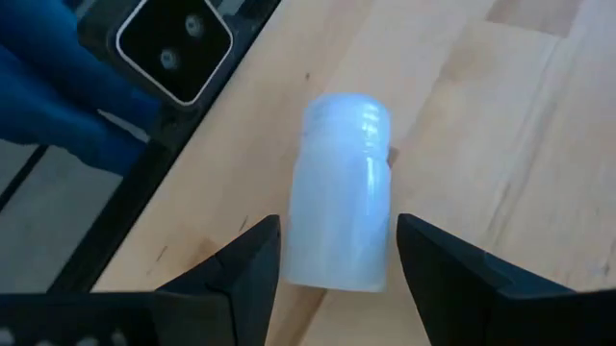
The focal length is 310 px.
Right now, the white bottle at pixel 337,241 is 0.016 m from the gripper tips.
